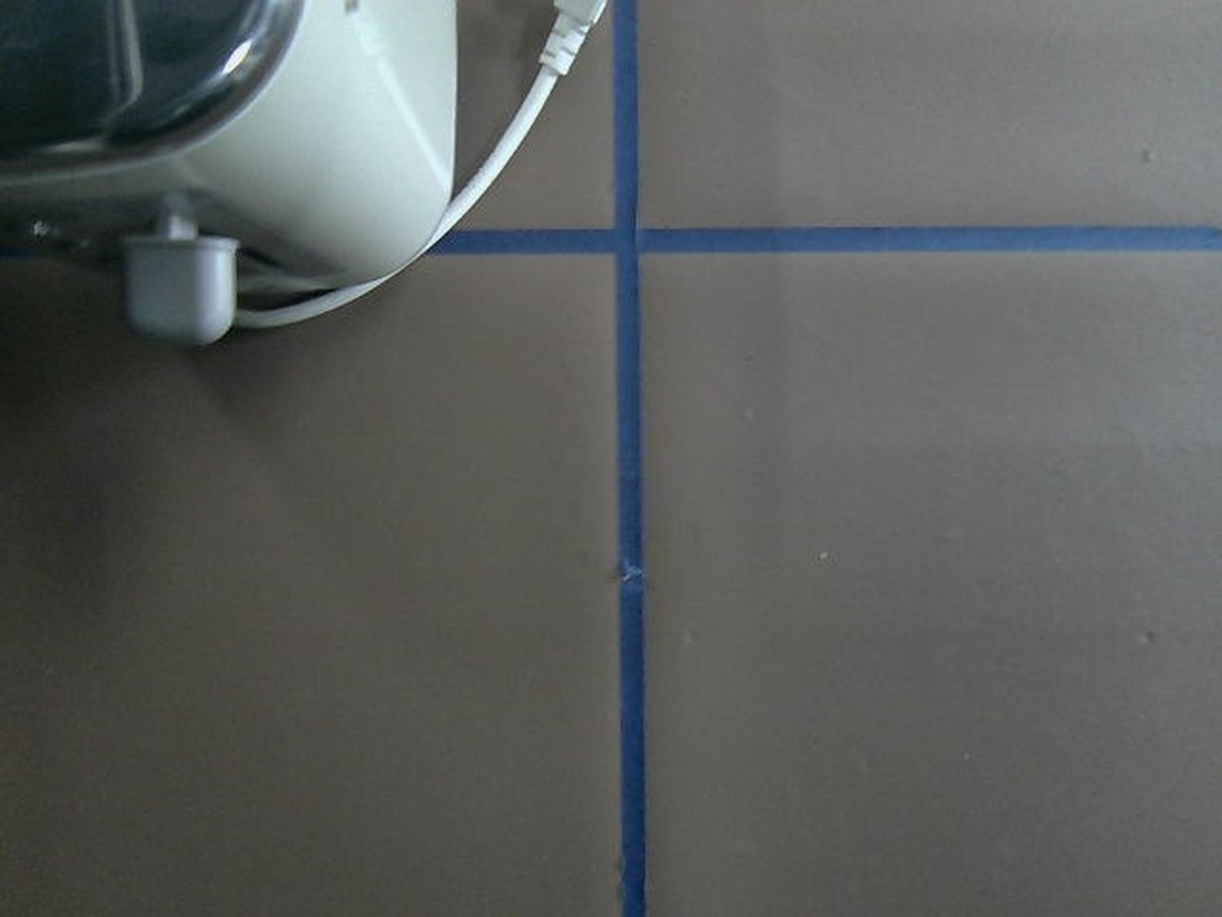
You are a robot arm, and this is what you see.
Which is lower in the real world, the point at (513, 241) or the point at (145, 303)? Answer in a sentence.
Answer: The point at (513, 241) is lower.
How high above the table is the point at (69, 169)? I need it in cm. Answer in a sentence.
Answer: It's 17.2 cm up.
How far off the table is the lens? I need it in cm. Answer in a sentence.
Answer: It's 35.4 cm up.
